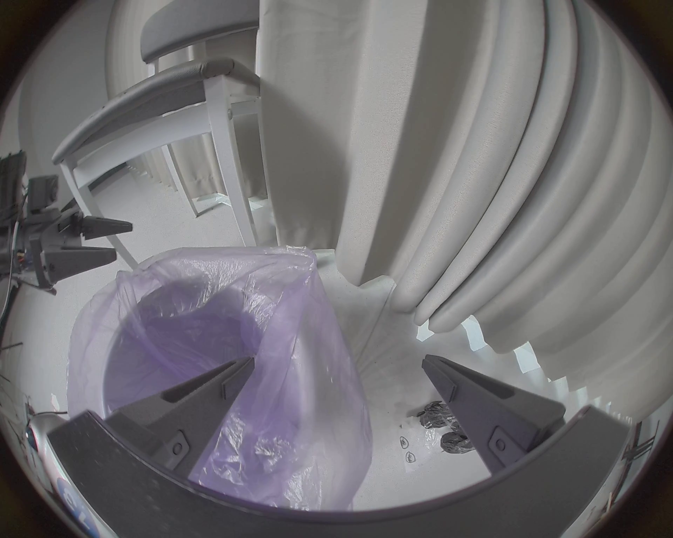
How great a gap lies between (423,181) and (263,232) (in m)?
0.485

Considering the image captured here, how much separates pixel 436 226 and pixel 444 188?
5.9 centimetres

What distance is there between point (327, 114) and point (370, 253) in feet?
0.875

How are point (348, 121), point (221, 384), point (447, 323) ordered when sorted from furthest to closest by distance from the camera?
point (447, 323) > point (348, 121) > point (221, 384)

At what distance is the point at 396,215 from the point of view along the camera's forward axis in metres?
0.298

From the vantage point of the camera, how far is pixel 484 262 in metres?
0.233

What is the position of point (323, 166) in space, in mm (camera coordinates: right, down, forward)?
(-27, -203, 326)

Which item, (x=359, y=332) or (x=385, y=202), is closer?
(x=385, y=202)

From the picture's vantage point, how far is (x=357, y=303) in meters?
0.436

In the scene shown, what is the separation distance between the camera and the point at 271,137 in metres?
0.268

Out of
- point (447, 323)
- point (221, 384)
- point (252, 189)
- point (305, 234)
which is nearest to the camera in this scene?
point (221, 384)

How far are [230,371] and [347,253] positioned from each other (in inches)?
13.95

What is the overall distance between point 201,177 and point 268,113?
586 mm

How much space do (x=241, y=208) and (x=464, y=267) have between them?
14.19 inches

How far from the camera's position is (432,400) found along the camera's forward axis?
30.0 centimetres

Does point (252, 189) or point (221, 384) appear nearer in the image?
point (221, 384)

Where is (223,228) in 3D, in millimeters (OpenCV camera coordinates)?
(-397, -144, 568)

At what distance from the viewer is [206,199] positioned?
0.665m

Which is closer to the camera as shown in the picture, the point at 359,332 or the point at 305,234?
the point at 359,332

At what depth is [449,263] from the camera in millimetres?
264

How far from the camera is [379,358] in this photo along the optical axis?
0.356m

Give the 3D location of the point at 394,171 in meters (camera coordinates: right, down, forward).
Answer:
(0.081, -0.136, 0.226)

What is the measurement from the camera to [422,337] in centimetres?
38.9
